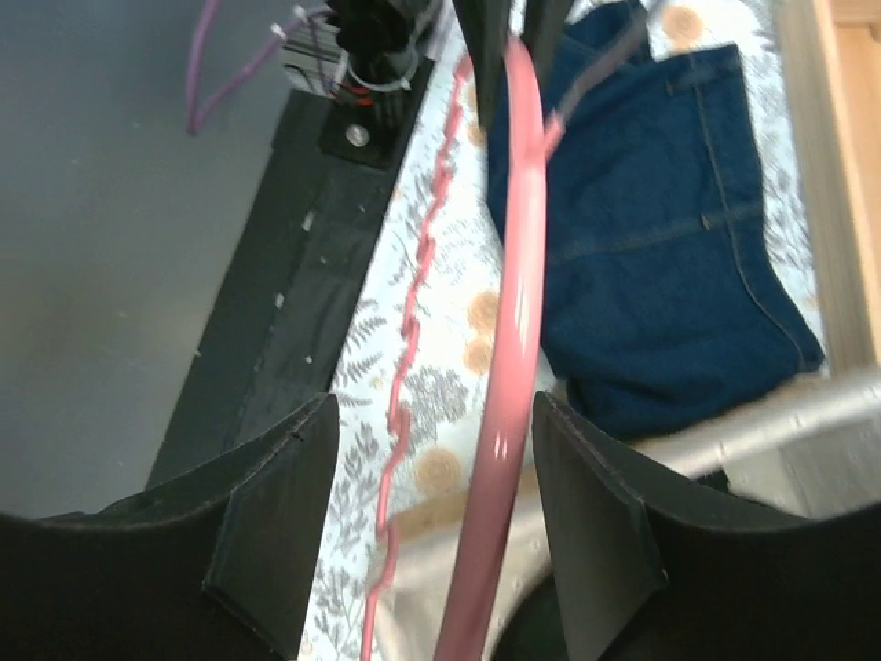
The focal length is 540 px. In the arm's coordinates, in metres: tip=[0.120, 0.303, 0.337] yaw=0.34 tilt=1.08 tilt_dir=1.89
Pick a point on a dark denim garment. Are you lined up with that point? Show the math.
Dark denim garment: pixel (671, 324)
Going straight down, the gripper lands at: (423, 437)
Offset right in the picture ≈ 0.202 m
Offset up in the picture ≈ 0.092 m
Picture right, in the arm's axes = (cos(yaw), sin(yaw)) = (cos(0.34), sin(0.34)) = (0.943, 0.333)
Picture up, in the arm's axes = (-sin(yaw), cos(yaw)) = (-0.333, 0.943)
Move = offset right * picture right + offset up * picture up = 0.202 * (0.943, 0.333) + 0.092 * (-0.333, 0.943) = (0.160, 0.154) m
Target = tip + move = (0.120, 0.303) + (0.160, 0.154) = (0.280, 0.457) m
Length of the move = sqrt(0.160^2 + 0.154^2) = 0.222 m
Lined up (within 0.02 m)? 0.222 >= 0.02, so no
